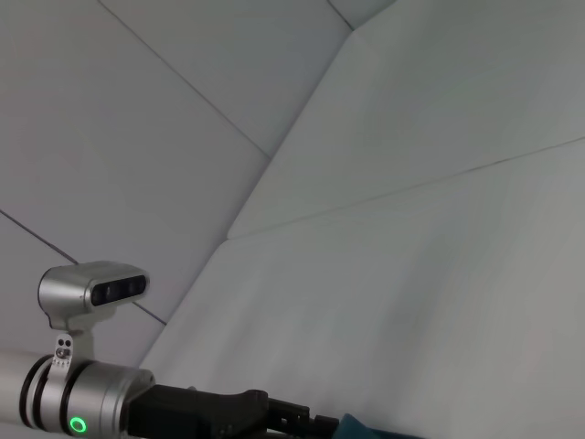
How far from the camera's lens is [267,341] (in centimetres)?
64.2

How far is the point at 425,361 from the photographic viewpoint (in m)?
0.43

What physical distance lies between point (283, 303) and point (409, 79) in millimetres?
392

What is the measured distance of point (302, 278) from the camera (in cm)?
67.8

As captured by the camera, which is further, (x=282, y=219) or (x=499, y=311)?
(x=282, y=219)

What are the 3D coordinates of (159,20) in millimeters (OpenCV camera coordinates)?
(-247, -360, 999)

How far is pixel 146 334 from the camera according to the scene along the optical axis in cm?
94.7

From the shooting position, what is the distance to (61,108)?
894 mm

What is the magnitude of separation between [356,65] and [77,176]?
54.8 centimetres

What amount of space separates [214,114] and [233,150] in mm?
76

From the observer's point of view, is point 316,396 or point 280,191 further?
point 280,191

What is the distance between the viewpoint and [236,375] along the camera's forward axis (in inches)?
25.44

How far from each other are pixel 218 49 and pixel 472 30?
494 mm

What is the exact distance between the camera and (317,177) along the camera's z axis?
2.797 ft

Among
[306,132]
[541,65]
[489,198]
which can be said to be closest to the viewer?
[489,198]

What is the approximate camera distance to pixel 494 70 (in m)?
0.65

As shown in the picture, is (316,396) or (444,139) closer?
(316,396)

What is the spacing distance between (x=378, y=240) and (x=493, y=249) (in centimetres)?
15.9

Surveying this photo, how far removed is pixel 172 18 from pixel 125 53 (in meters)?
0.12

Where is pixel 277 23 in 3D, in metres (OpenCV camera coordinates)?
(-0.041, -0.407, 1.143)

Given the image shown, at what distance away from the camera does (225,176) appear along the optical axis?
1.05 meters

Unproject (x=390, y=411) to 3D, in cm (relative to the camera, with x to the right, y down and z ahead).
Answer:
(7.1, 14.4, 42.3)

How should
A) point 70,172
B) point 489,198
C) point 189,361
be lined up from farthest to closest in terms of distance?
point 70,172 → point 189,361 → point 489,198
